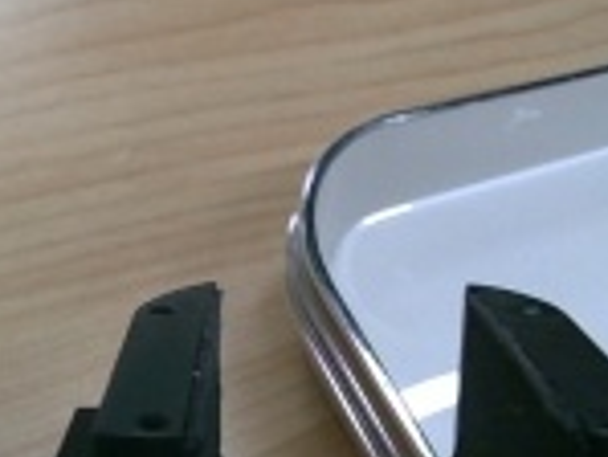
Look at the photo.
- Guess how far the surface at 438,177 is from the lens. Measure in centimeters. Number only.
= 19
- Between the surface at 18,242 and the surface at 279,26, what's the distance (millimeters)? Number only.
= 90
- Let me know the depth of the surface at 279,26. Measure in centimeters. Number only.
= 22
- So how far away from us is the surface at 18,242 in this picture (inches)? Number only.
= 6
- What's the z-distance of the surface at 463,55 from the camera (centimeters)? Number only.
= 23
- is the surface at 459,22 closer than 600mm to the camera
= Yes.
